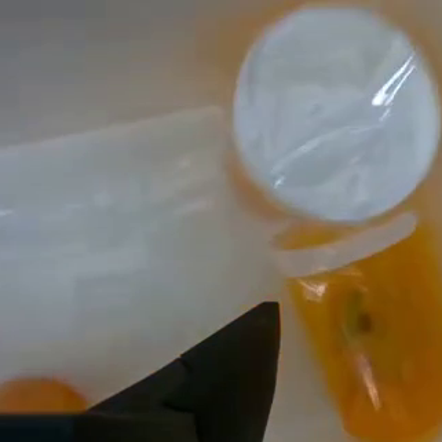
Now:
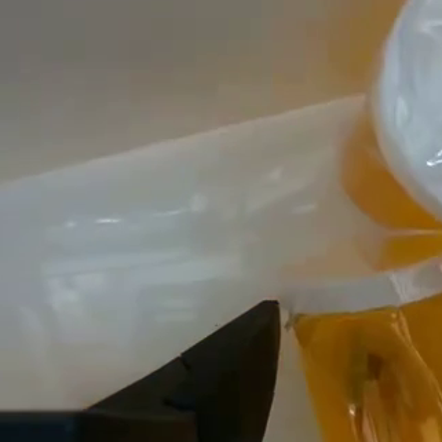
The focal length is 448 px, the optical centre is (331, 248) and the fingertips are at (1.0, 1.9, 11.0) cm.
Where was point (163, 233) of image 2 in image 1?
[67, 224]
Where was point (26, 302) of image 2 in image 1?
out of view
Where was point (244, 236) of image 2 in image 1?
[160, 223]
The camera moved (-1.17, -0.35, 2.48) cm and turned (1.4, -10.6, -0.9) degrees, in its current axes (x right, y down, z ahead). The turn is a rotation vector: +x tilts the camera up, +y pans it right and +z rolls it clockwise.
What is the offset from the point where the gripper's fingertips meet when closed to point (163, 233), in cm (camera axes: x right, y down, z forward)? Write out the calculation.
Same point in image 1: (67, 224)
Lens distortion: small
With the camera's turn undone = (67, 224) rotated by (-1.4, 10.6, 0.9) degrees = (169, 233)
Disparity in x = 169 - 163 = 6 px, too small to triangulate
Estimated depth ≈ 12.4 cm
Right of the camera = (x - centre x) · depth / focal length = (163 - 331) · 12.4 / 448 = -4.7 cm
Down from the camera = (y - centre y) · depth / focal length = (233 - 248) · 12.4 / 448 = -0.4 cm
Offset = (right, down, depth) - fingertips = (-4.7, -0.4, 12.4) - (1.0, 1.9, 11.0) = (-5.7, -2.3, 1.4) cm
Between the fingers? no
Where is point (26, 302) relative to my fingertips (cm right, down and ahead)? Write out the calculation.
Same point in image 1: out of view, so can't triangulate
Estimated depth ≈ 12.1 cm
Right of the camera ≈ -8.4 cm
Down from the camera ≈ 1.5 cm
Offset = (right, down, depth) - fingertips = (-8.4, 1.5, 12.1) - (1.0, 1.9, 11.0) = (-9.4, -0.4, 1.1) cm
Between the fingers? no
